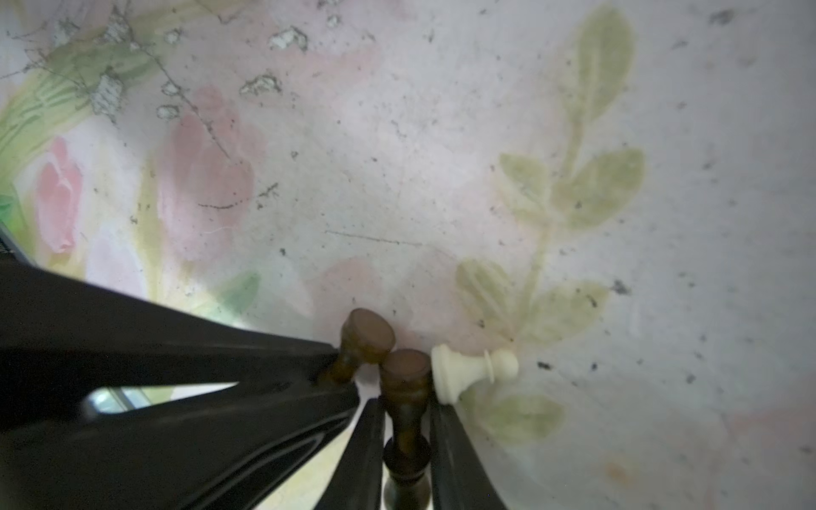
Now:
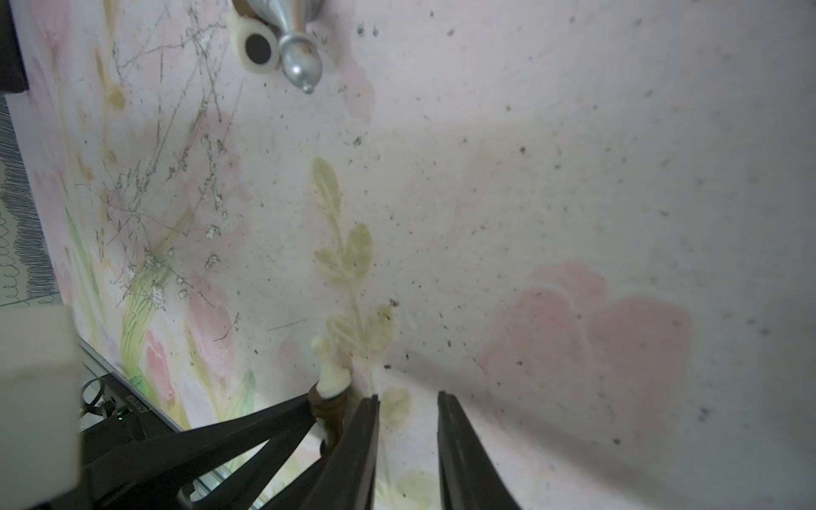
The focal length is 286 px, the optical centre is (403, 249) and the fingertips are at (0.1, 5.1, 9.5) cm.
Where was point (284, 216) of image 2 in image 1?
[470, 75]
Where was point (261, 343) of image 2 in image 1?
[300, 244]
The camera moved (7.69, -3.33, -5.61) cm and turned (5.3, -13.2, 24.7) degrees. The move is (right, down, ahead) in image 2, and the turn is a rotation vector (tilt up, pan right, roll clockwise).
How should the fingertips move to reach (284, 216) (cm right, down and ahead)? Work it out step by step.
Match in image 1: (470, 75)
Lens distortion: small
Corrected for the turn = (470, 75) rotated by (-5.3, 13.2, -24.7) degrees = (460, 76)
Disparity in x = 460 − 284 = 176 px
Pixels from centre = 460 − 403 = 57 px
Depth = (focal length × move right − pixels from centre × move ahead) ÷ disparity = (286 × 7.69 − 57 × (-5.61)) ÷ 176 = (2199.34 − (-319.77)) ÷ 176 = 2519.11 ÷ 176 = 14.3 cm
Right of the camera ≈ -5.9 cm
Down from the camera ≈ -1.5 cm
Offset = (right, down, depth) − fingertips = (-5.9, -1.5, 14.3) − (0.1, 5.1, 9.5) = (-6.0, -6.6, 4.8) cm
Between the fingers? no
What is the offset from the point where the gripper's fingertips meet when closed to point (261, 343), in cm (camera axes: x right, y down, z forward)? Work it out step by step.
Match in image 1: (300, 244)
Lens distortion: small
Corrected for the turn = (300, 244) rotated by (-5.3, 13.2, -24.7) degrees = (380, 297)
Disparity in x = 380 − 261 = 119 px
Pixels from centre = 380 − 403 = -23 px
Depth = (focal length × move right − pixels from centre × move ahead) ÷ disparity = (286 × 7.69 − (-23) × (-5.61)) ÷ 119 = (2199.34 − 129.03) ÷ 119 = 2070.31 ÷ 119 = 17.4 cm
Right of the camera ≈ -8.7 cm
Down from the camera ≈ 5.4 cm
Offset = (right, down, depth) − fingertips = (-8.7, 5.4, 17.4) − (0.1, 5.1, 9.5) = (-8.8, 0.3, 7.9) cm
Between the fingers? no
